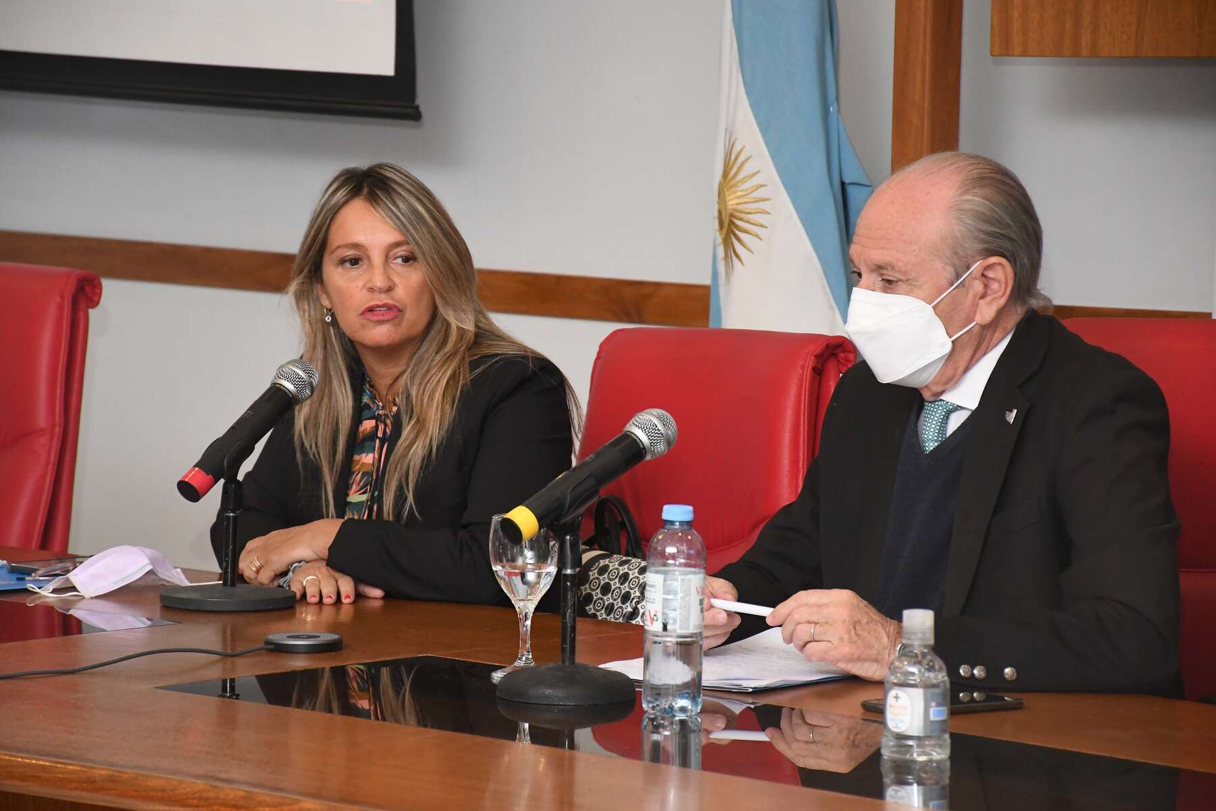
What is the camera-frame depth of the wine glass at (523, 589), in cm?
603.5
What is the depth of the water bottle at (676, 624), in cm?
579.0
